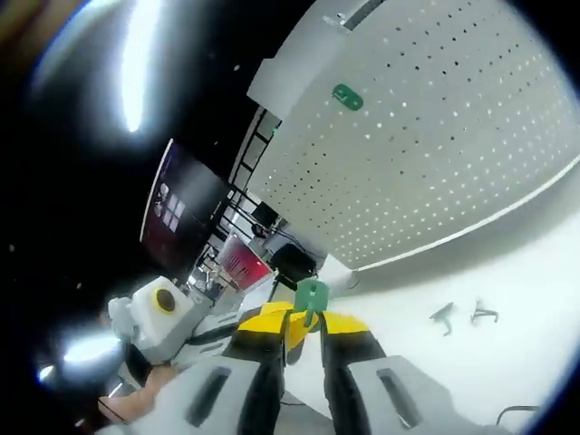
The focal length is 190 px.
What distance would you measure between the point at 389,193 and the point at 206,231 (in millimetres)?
656

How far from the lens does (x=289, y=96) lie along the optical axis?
2.422 metres

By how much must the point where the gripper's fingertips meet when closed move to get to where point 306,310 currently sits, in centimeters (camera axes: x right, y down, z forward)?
(-0.7, 1.0, 0.5)

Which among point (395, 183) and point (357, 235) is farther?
point (357, 235)

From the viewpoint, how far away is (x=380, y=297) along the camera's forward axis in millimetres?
370

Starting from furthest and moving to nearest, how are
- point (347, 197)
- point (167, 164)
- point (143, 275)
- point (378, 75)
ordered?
1. point (143, 275)
2. point (167, 164)
3. point (347, 197)
4. point (378, 75)

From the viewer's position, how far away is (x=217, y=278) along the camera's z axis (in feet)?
14.831

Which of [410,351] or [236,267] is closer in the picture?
[410,351]

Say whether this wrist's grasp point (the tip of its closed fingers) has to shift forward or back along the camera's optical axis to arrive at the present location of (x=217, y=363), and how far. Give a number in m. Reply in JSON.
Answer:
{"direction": "back", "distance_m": 0.076}

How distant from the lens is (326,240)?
1.544 feet

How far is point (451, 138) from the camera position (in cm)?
18.3

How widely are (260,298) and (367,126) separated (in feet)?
2.291

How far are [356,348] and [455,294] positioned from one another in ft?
0.894

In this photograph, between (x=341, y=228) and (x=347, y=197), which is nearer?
(x=347, y=197)

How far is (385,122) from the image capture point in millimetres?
221

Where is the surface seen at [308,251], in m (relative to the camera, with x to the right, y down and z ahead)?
(0.103, 0.418, 2.736)

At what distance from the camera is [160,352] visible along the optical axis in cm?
9.7

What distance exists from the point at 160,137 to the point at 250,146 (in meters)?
2.596

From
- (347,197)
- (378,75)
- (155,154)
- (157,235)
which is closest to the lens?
(378,75)

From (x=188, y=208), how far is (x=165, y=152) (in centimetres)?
25.2

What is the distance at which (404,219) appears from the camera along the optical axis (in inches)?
12.65

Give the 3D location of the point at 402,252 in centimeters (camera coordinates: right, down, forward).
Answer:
(22.5, 6.7, 38.1)

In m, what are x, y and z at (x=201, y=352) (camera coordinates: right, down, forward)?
(-0.079, 0.103, 0.110)

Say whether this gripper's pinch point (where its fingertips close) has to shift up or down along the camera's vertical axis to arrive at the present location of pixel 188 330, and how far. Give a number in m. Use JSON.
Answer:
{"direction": "down", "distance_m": 0.047}

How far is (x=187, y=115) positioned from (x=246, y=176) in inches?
120.69

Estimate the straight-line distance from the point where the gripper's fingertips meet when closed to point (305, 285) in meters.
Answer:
0.024

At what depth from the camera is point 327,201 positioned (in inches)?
14.87
